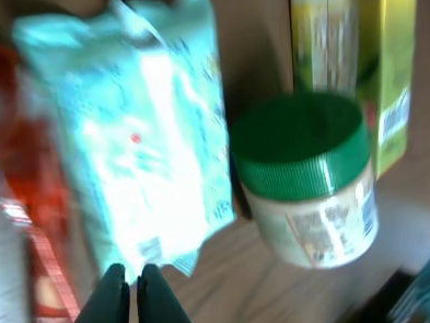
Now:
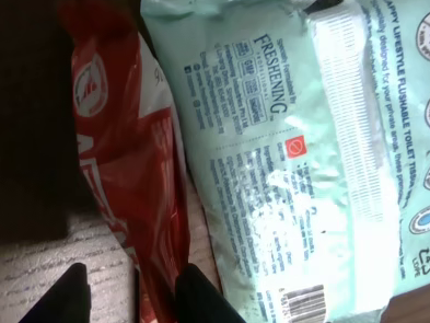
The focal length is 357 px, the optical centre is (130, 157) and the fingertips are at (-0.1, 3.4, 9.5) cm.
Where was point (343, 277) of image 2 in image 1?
[170, 228]
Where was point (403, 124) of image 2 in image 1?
[198, 121]
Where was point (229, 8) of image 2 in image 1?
[87, 42]
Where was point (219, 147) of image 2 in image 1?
[83, 140]
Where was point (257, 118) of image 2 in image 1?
[107, 120]
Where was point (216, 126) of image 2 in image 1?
[79, 125]
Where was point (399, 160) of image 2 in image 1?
[199, 145]
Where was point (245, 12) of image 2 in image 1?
[97, 45]
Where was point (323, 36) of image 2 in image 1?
[147, 64]
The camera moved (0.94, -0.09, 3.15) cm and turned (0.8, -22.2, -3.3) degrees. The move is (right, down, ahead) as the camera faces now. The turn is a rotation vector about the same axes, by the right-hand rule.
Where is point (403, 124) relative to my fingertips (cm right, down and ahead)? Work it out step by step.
Same point in image 1: (198, 121)
Lens distortion: small, but the point shifts too little to triangulate reliably
Estimated depth ≈ 9.6 cm
Right of the camera = (x - centre x) · depth / focal length = (403 - 130) · 9.6 / 357 = 7.3 cm
Down from the camera = (y - centre y) · depth / focal length = (124 - 157) · 9.6 / 357 = -0.9 cm
From the fingertips = (right, down, depth) - fingertips = (7.3, -0.9, 9.6) - (-0.1, 3.4, 9.5) = (7.4, -4.3, 0.1) cm
Between the fingers? no
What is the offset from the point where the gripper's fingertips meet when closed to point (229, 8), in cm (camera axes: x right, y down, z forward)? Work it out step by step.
Same point in image 1: (87, 42)
Lens distortion: small
With the camera's turn undone = (87, 42) rotated by (-0.8, 22.2, 3.3) degrees = (235, 46)
Parallax in y = 46 - 8 = 38 px
Pixels from centre = 46 - 157 = -111 px
Depth = (focal length · move down - pixels from centre · move ahead) / parallax = (357 · (-0.09) - (-111) · 3.15) / 38 = (-32.13 - (-349.65)) / 38 = 317.52 / 38 = 8.4 cm
Right of the camera = (x - centre x) · depth / focal length = (229 - 130) · 8.4 / 357 = 2.3 cm
Down from the camera = (y - centre y) · depth / focal length = (8 - 157) · 8.4 / 357 = -3.5 cm
From the fingertips = (right, down, depth) - fingertips = (2.3, -3.5, 8.4) - (-0.1, 3.4, 9.5) = (2.4, -6.9, -1.1) cm
Between the fingers? no
